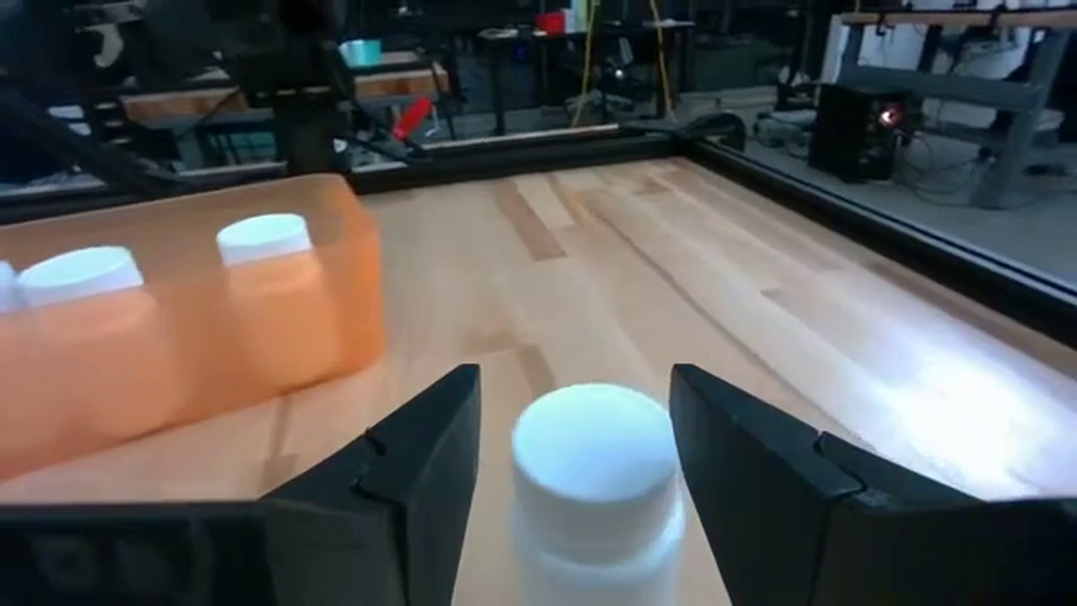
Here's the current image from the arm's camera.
In a horizontally flipped copy of this photo, is the white cap located at (266,236) to the right or left of the pill bottle located at (103,329)? -> Left
After a horizontal flip of this frame, like a selfie preview, where would the white cap located at (266,236) appear: left or right? -> Right
If the items were listed from top to bottom as they appear in the image, would the pill bottle located at (103,329) come before the white cap located at (266,236)? -> No
In a vertically flipped version of this photo, is the pill bottle located at (103,329) on the left or right? -> Left
